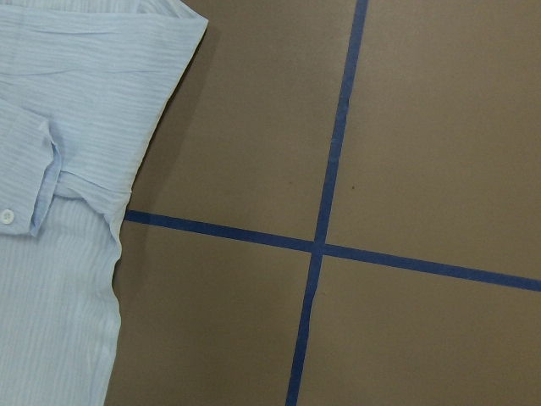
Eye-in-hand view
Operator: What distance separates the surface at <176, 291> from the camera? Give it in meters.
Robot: Approx. 0.337 meters.
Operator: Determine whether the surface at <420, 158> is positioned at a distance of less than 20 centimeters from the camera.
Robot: No.
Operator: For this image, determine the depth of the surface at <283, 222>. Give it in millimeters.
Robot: Approx. 336 millimeters.
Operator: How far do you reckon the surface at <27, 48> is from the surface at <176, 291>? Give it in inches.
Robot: Approx. 9.8 inches.
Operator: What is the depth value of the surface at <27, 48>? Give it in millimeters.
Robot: Approx. 341 millimeters.
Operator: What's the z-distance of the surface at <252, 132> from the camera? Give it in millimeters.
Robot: Approx. 338 millimeters.
